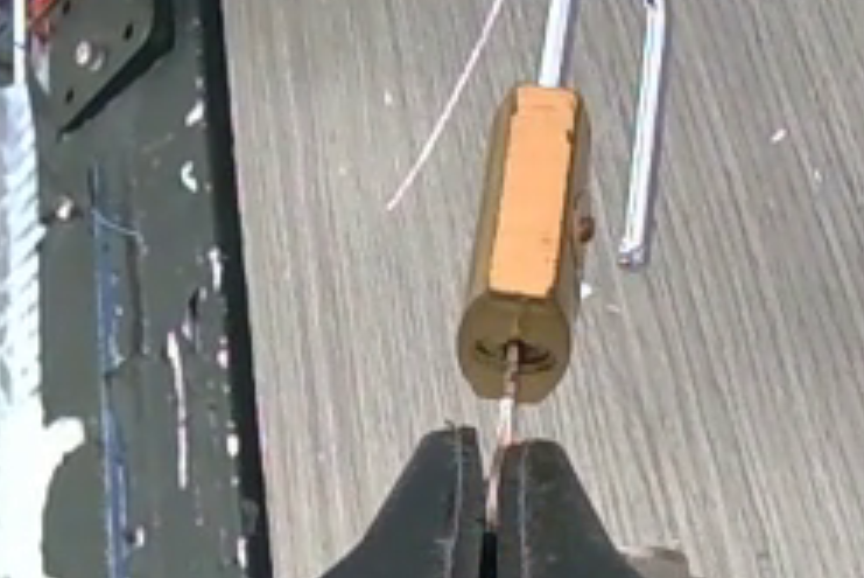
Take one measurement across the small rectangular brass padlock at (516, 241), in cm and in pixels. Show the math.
Physical size: about 1.1 cm
Opposite edges: (478, 235), (581, 253)
Size in the image = sqrt((581 - 478)^2 + (253 - 235)^2) = 105 px
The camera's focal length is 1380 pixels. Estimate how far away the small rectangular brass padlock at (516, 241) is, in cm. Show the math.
Depth = focal length * physical size / size in the image = 1380 * 1.1 / 105 = 14.5 cm
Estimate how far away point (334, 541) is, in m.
0.336
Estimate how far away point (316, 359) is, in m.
0.356
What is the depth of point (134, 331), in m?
0.430
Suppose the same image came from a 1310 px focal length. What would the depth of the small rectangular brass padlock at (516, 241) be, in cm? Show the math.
Depth = focal length * physical size / size in the image = 1310 * 1.1 / 105 = 13.7 cm
